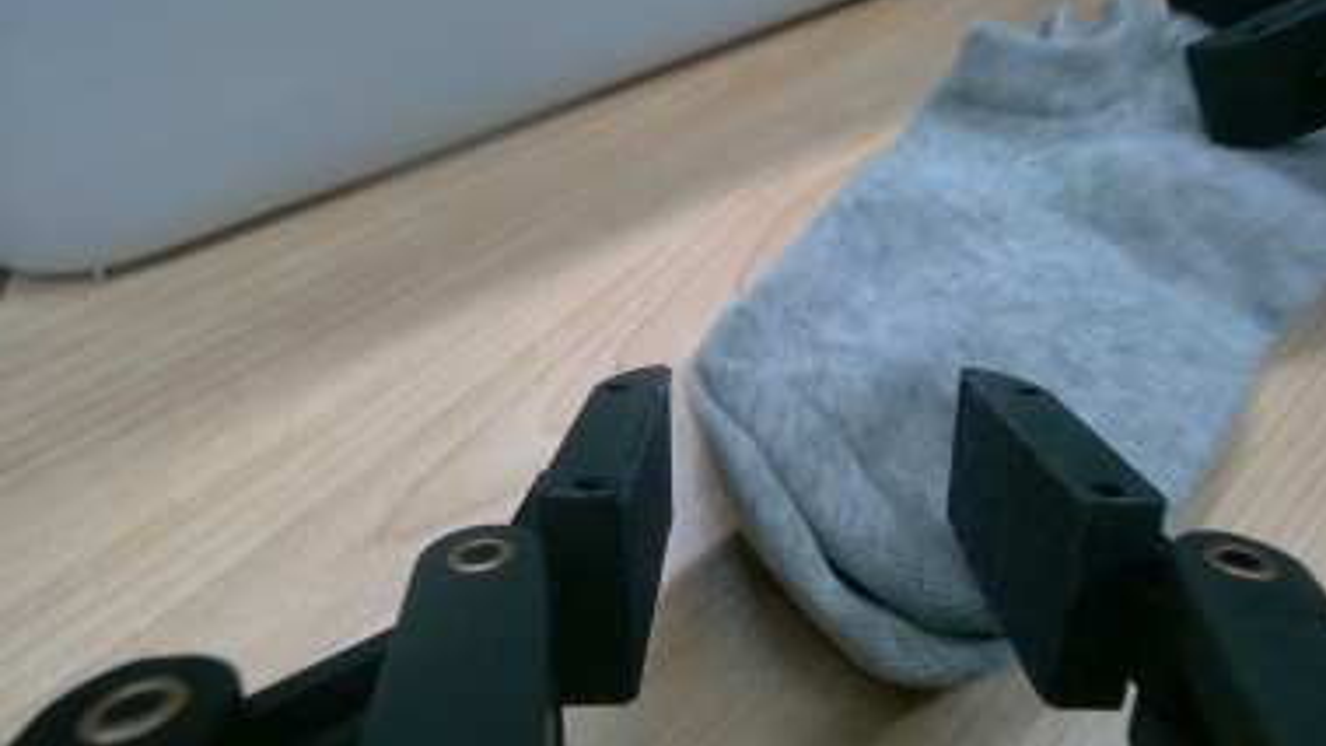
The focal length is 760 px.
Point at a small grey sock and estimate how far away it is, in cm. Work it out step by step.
Pixel: (1082, 253)
Edge pixels: (856, 180), (1197, 477)
Span in pixels = √((1197 − 856)² + (477 − 180)²) = 452 px
Actual span ≈ 7.6 cm
Distance = focal length × actual span / span in pixels = 760 × 7.6 / 452 = 12.8 cm
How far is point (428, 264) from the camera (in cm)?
15.4
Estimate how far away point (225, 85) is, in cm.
13.6
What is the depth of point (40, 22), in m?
0.12
